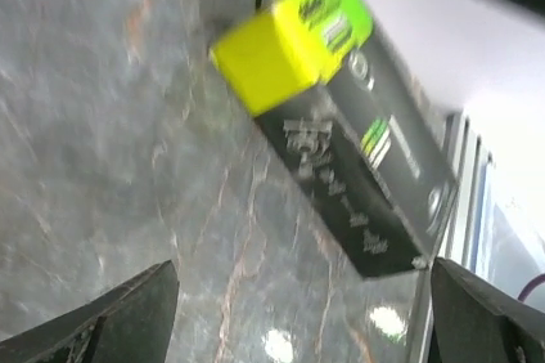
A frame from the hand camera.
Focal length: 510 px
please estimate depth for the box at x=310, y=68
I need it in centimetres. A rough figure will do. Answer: 27 centimetres
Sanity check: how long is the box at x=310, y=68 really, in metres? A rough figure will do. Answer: 0.18 metres
